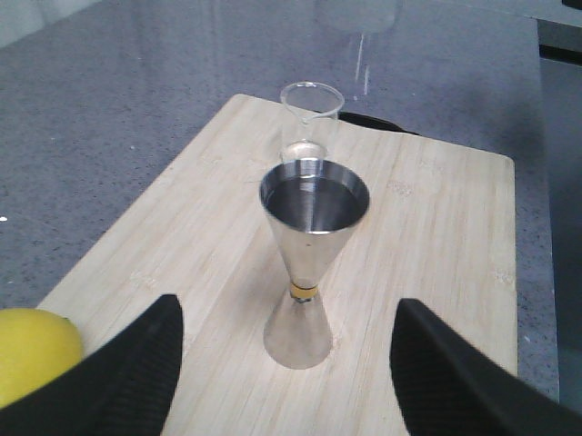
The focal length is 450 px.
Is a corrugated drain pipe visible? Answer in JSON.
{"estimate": false}
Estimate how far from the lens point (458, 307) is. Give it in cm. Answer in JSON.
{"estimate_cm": 28.6}
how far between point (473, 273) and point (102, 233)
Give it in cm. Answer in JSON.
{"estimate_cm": 26.7}
